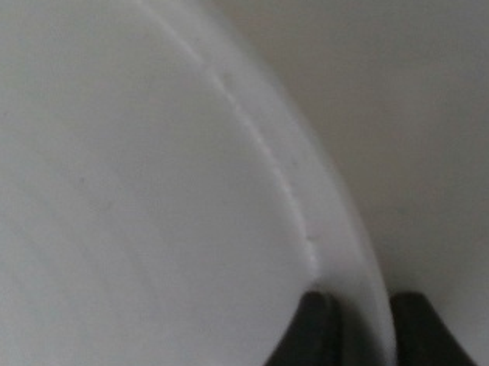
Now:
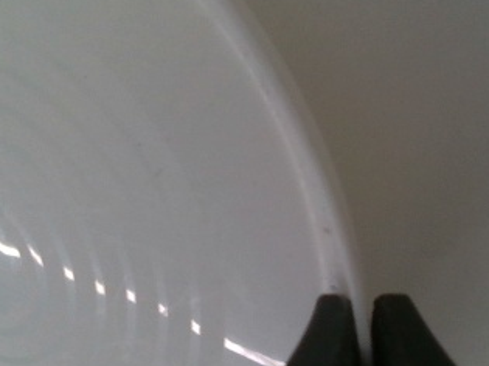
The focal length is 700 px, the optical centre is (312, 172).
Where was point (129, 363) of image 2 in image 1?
out of view
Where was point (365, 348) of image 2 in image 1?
on the gripper
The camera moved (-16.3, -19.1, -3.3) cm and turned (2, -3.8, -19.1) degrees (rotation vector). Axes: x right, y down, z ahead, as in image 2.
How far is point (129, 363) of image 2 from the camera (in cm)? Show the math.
In image 1: out of view, so can't triangulate
Estimated depth ~ 14.4 cm
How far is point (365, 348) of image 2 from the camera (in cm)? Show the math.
In image 1: it moves with the camera, so can't triangulate
Estimated depth ~ 11.8 cm
